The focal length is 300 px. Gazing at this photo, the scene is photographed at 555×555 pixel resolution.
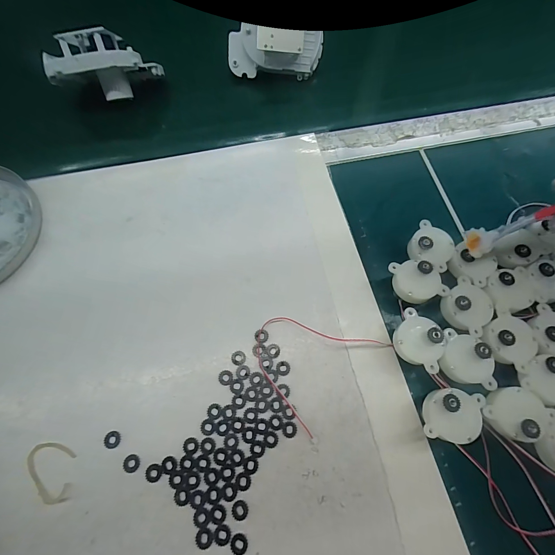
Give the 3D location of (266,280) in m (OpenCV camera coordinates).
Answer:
(-0.009, 0.002, 0.259)

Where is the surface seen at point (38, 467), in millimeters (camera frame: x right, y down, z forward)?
(-157, 125, 199)

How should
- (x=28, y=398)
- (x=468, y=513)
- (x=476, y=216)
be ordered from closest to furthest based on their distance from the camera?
(x=468, y=513) → (x=28, y=398) → (x=476, y=216)

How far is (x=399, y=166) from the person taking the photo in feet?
0.978

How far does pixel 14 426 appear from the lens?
0.215 m

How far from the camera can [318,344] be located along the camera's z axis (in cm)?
23.3

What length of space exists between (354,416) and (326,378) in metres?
0.031

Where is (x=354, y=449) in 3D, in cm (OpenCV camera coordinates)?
(5.2, 11.7, 20.6)

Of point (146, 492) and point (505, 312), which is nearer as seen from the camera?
point (146, 492)

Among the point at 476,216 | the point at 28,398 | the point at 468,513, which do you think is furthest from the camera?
the point at 476,216

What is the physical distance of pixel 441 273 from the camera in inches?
9.03

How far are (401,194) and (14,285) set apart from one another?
0.341m

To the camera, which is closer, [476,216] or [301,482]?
[301,482]

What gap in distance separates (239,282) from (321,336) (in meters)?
0.082

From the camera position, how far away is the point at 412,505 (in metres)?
0.195

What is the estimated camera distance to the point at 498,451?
0.669 feet

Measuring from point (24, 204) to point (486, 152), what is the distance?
1.463 ft

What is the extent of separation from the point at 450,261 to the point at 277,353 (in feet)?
0.495

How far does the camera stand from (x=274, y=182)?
0.288 m

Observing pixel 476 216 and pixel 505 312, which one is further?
pixel 476 216

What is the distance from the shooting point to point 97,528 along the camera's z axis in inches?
7.44

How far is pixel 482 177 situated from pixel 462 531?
29.0 centimetres

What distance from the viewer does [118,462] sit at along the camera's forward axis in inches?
7.89
